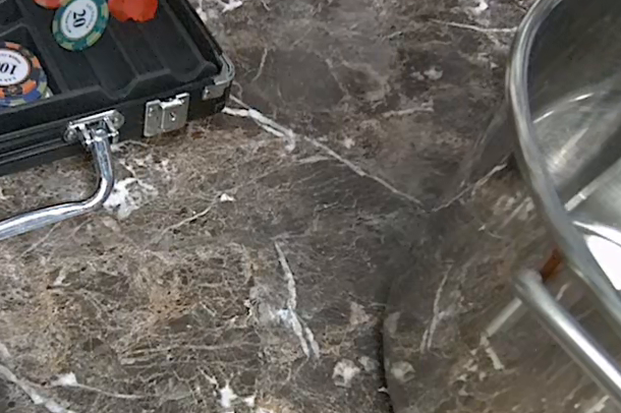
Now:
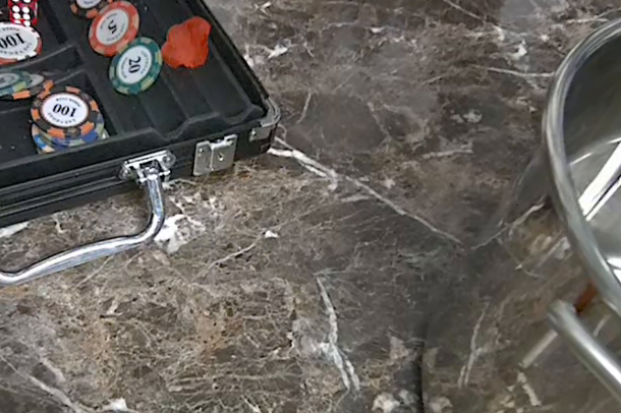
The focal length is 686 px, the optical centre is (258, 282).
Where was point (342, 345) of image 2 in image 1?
[301, 311]
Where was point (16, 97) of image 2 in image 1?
out of view
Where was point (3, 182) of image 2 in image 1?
out of view
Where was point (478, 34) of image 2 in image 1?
out of view
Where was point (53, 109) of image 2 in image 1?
out of view
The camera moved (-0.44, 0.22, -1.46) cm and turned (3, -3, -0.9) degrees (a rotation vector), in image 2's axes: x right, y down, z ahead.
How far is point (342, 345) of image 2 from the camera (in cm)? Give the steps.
Same point in image 1: (301, 311)
Lens distortion: small
Corrected for the turn = (301, 311) rotated by (-3, 3, 0.9) degrees = (337, 348)
Shift in x = 337 - 342 = -5 px, too small to triangulate
Depth by eye ≈ 39.1 cm
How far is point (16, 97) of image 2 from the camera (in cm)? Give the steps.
Same point in image 1: out of view, so can't triangulate
Depth by eye ≈ 41.7 cm
